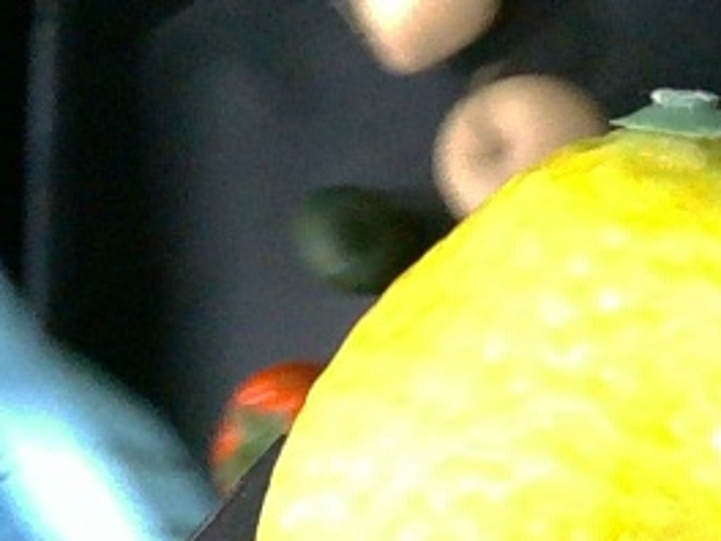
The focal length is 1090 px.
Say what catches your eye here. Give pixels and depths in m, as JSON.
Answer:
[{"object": "lemon", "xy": [621, 520], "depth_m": 0.061}]

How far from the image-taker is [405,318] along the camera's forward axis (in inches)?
2.89

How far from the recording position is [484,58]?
0.609m

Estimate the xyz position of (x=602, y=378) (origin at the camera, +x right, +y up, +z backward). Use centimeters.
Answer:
(1.4, -0.6, -6.4)

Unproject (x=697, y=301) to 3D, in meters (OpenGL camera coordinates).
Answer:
(0.020, -0.002, -0.064)

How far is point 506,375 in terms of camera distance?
0.066 m

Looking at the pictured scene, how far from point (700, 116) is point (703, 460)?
2.9 centimetres

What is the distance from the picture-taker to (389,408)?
69mm

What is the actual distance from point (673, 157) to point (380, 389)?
25 mm

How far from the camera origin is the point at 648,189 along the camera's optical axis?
0.069m

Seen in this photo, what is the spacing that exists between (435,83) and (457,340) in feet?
1.883

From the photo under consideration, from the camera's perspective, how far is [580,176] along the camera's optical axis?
0.236 ft

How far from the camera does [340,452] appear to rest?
0.070 meters

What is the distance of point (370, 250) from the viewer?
1.879 ft
